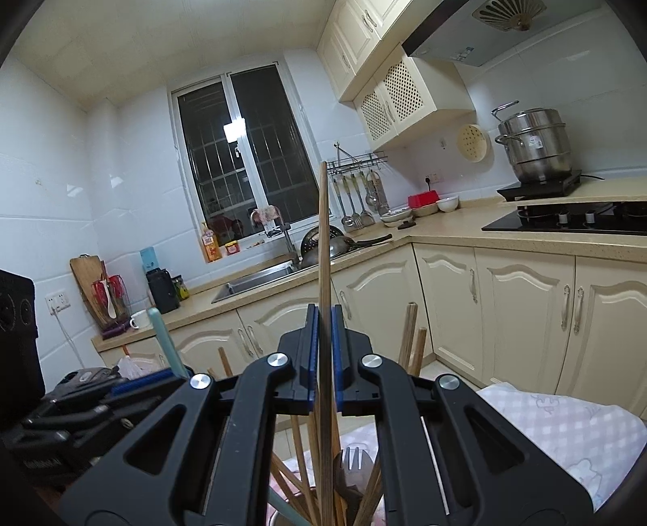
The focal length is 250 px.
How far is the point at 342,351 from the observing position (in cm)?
8.5

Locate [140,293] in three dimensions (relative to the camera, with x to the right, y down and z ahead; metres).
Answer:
(-1.138, 0.273, 1.205)

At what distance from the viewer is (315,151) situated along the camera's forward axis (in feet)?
5.355

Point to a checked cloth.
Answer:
[558,425]

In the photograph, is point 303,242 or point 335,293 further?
point 303,242

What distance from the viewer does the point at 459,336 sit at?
99.4 centimetres

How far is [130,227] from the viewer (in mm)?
1247

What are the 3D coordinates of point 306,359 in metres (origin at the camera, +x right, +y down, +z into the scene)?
(-0.007, 0.038, 0.081)

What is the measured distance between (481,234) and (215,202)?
1.533 m

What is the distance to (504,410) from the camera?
0.211 meters

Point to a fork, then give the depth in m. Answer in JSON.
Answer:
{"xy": [351, 461], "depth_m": 0.129}

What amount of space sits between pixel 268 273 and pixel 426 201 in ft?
3.634

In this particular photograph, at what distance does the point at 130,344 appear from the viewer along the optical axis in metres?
0.850

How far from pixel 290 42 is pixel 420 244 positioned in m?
1.743

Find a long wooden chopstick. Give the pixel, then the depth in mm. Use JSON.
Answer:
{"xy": [324, 251], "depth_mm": 143}

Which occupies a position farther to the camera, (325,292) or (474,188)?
(474,188)

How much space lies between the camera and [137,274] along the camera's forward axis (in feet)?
4.000

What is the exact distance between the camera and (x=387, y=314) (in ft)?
3.792

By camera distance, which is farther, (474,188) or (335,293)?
(474,188)

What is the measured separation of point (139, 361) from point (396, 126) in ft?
6.074
